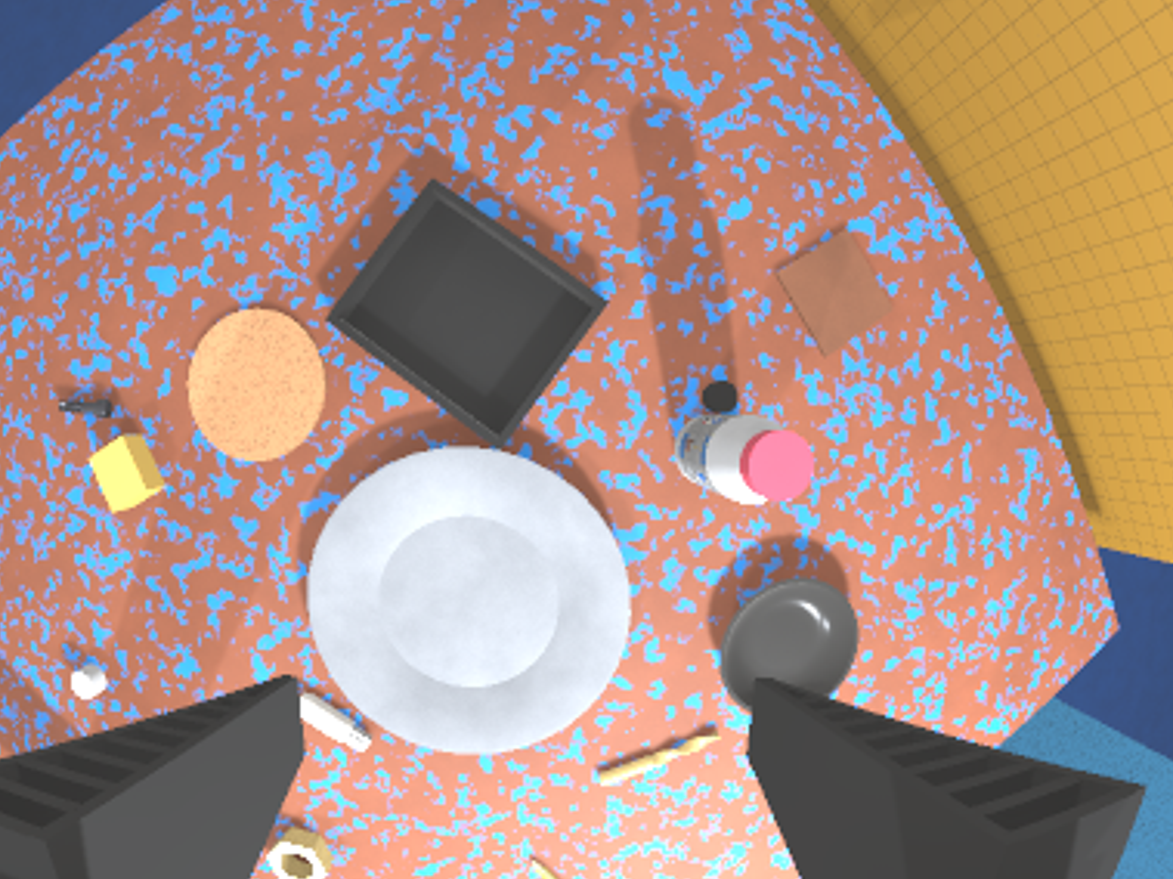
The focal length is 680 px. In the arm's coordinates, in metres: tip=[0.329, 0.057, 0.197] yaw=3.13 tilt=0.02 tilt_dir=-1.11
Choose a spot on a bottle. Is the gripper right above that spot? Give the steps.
Bottle: at (735, 456)
Going straight down, the gripper lands at: (530, 509)
Gap right in the picture: about 0.091 m
Gap up in the picture: about 0.037 m
Picture right, in the arm's axes = (cos(yaw), sin(yaw)) = (cos(3.13), sin(3.13)) = (-1.000, 0.012)
Picture up, in the arm's axes = (-sin(yaw), cos(yaw)) = (-0.012, -1.000)
Move = gap right * picture right + gap up * picture up = 0.091 * (-1.000, 0.012) + 0.037 * (-0.012, -1.000) = (-0.091, -0.036) m
Goal = tip + move = (0.329, 0.057) + (-0.091, -0.036) = (0.238, 0.021) m
Distance to move = sqrt((-0.091)^2 + (-0.036)^2) = 0.098 m
Lined up (within 0.02 m)? 0.098 >= 0.02, so no
